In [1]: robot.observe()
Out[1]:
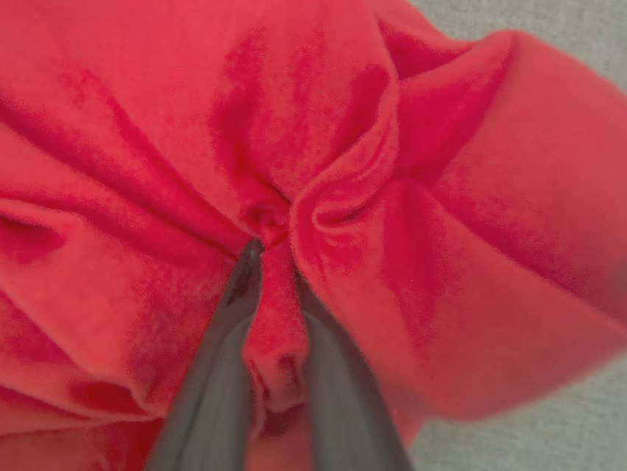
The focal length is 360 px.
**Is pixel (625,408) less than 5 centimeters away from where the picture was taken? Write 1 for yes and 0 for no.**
0

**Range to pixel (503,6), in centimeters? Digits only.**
11.4

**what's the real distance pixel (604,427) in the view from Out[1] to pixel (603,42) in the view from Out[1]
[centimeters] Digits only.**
12.1

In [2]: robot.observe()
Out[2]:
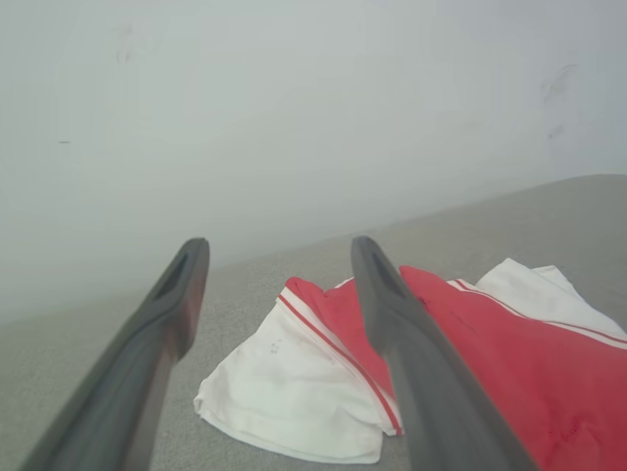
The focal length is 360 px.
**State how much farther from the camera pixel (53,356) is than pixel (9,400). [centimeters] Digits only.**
4.3

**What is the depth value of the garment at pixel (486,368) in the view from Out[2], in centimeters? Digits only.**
22.6

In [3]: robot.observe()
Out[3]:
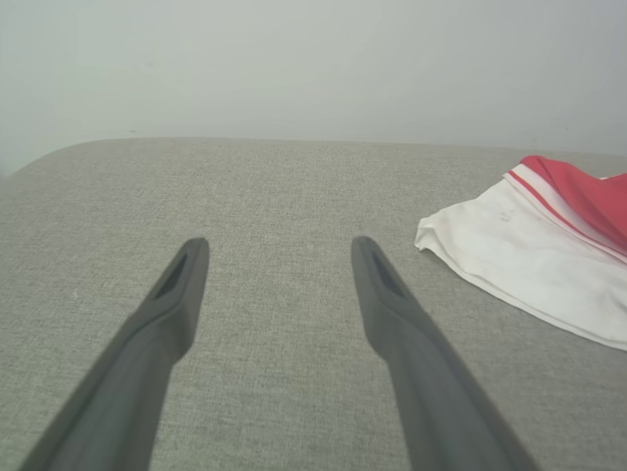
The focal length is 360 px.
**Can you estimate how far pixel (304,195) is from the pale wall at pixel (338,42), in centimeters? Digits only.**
30.3

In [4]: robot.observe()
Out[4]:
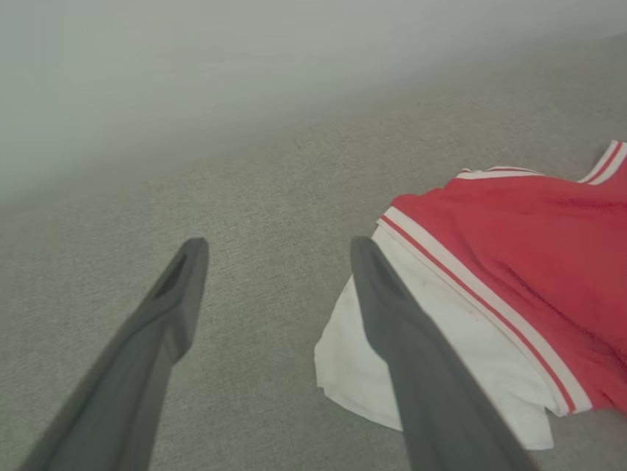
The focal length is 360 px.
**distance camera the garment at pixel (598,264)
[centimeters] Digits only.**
23.7

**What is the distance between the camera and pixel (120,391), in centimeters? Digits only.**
6.1

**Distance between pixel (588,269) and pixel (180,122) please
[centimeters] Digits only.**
43.1

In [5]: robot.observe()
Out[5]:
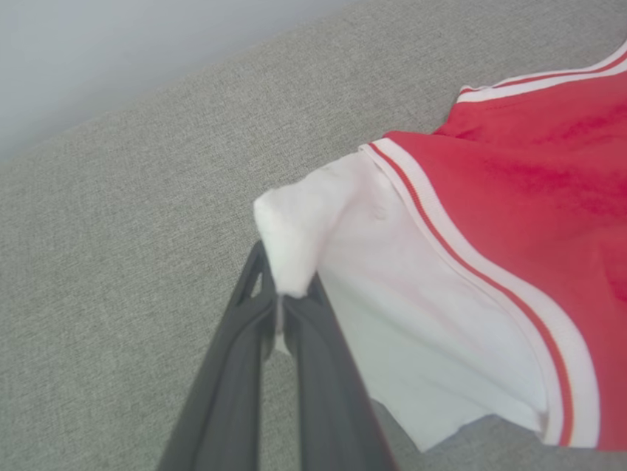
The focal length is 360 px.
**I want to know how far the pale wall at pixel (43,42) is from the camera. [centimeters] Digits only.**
31.4

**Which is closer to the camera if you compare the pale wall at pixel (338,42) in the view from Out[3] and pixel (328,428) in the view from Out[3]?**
pixel (328,428) in the view from Out[3]

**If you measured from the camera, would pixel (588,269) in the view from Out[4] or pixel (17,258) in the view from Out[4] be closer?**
pixel (588,269) in the view from Out[4]

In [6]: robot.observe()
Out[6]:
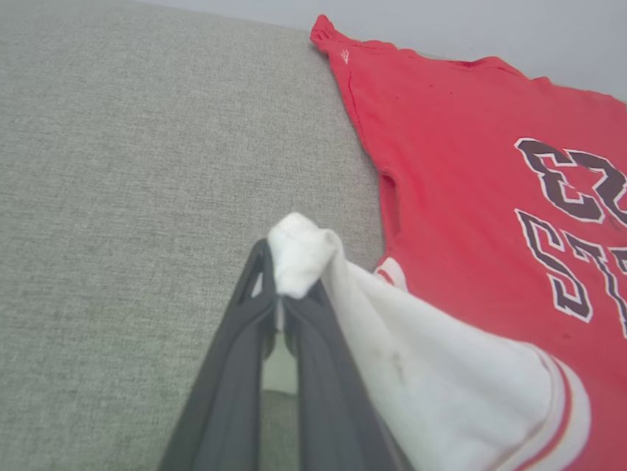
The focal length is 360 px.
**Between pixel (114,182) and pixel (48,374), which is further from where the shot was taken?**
pixel (114,182)

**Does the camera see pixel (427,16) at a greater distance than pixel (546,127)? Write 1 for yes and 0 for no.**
1

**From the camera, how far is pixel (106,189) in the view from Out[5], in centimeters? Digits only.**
22.0

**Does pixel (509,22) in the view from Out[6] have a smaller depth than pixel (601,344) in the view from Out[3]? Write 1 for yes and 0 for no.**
0

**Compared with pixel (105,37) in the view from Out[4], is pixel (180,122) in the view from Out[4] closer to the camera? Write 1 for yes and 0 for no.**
0

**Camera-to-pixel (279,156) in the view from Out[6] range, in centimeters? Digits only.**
21.6

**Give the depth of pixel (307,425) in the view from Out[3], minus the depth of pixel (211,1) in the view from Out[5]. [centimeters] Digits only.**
-19.1

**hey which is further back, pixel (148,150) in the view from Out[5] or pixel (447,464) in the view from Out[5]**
pixel (148,150) in the view from Out[5]

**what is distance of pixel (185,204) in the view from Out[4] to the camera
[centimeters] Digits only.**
30.3

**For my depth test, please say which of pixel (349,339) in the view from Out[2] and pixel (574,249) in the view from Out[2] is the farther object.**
pixel (574,249) in the view from Out[2]

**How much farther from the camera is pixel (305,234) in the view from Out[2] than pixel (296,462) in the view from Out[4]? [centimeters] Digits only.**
43.9

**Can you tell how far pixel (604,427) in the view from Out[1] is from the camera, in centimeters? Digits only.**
11.5

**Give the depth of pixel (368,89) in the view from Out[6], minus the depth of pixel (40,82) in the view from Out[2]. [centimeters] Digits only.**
-13.0

